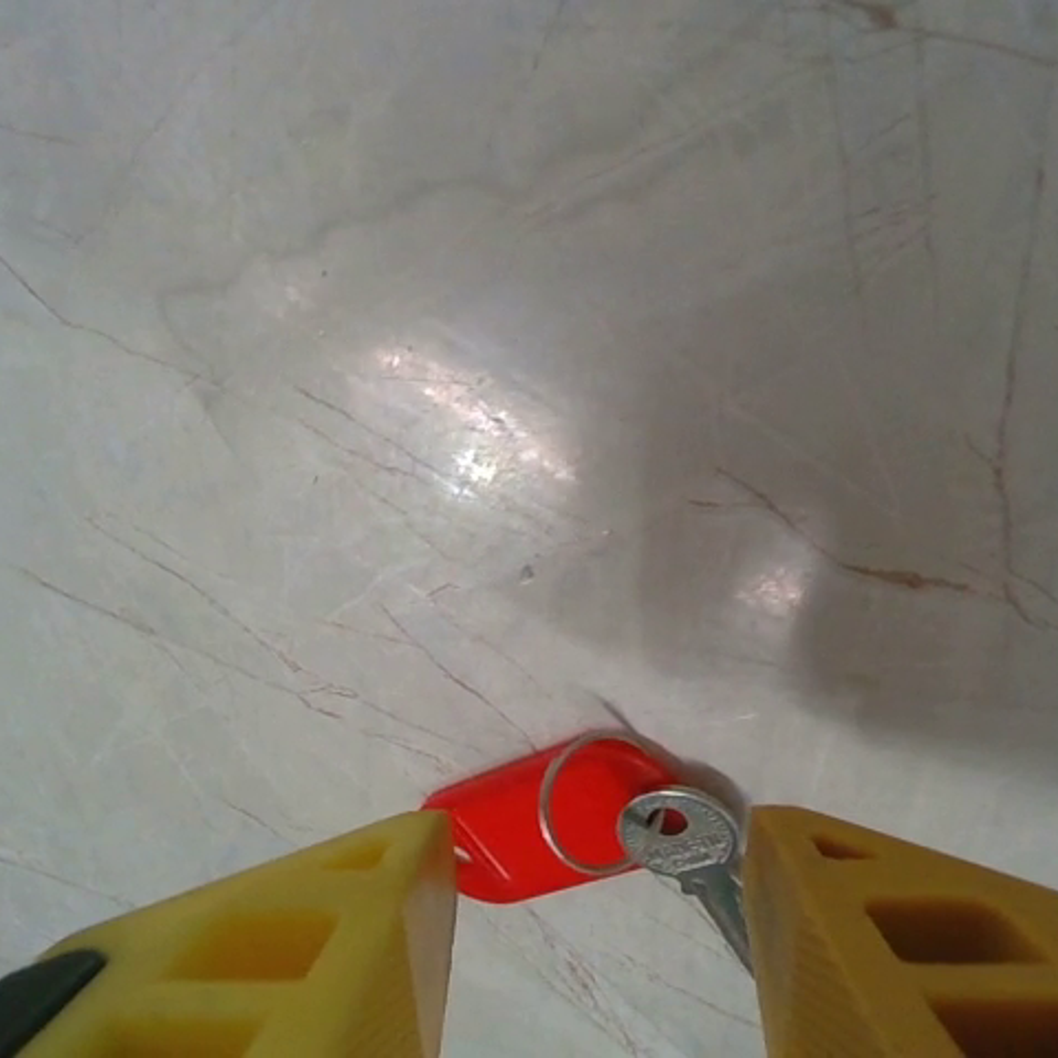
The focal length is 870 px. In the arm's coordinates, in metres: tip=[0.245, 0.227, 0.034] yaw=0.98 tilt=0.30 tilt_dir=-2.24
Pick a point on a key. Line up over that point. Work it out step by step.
Key: pixel (503, 829)
Going straight down, the gripper lands at: (649, 722)
Error right in the image ≈ -0.021 m
Error up in the image ≈ -0.021 m
Image right, in the arm's axes = (cos(yaw), sin(yaw)) = (cos(0.98), sin(0.98)) = (0.557, 0.830)
Image up, in the arm's axes = (-sin(yaw), cos(yaw)) = (-0.830, 0.557)
Move = error right * image right + error up * image up = -0.021 * (0.557, 0.830) + (-0.021) * (-0.830, 0.557) = (0.006, -0.029) m
Goal = tip + move = (0.245, 0.227) + (0.006, -0.029) = (0.251, 0.198) m
Distance to move = sqrt(0.006^2 + (-0.029)^2) = 0.030 m
Lined up before moving (within 0.02 m)? 0.030 >= 0.02, so no
